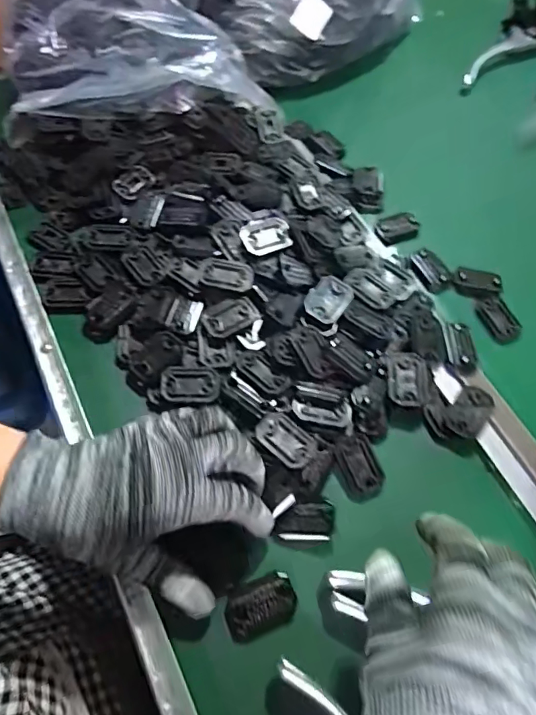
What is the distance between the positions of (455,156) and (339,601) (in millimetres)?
519

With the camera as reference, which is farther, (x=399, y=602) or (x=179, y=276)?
(x=179, y=276)

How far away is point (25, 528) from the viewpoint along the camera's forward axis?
266mm

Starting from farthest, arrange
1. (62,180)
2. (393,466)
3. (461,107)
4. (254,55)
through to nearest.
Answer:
1. (461,107)
2. (254,55)
3. (62,180)
4. (393,466)

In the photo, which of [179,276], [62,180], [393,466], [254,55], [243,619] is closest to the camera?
[243,619]

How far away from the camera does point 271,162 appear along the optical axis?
474mm

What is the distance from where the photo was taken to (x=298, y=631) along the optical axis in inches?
11.83

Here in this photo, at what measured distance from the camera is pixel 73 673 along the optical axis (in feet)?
1.082

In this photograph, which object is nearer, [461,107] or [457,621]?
[457,621]

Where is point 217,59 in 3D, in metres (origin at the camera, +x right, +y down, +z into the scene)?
(-0.044, -0.262, 0.431)

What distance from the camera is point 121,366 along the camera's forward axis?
0.372 metres

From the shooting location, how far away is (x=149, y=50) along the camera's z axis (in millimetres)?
450

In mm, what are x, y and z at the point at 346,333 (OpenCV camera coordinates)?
(62, -19, 384)

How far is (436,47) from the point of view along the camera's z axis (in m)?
0.585

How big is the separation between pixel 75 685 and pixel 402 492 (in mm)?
254

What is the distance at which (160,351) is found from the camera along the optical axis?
36.8cm

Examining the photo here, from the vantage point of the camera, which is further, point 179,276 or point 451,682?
point 179,276

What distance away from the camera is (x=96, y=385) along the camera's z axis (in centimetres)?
37.3

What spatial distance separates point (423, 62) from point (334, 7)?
126 mm

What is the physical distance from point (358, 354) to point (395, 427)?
62 millimetres

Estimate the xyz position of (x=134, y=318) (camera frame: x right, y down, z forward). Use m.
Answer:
(-0.105, -0.031, 0.388)

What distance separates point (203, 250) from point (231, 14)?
0.272m
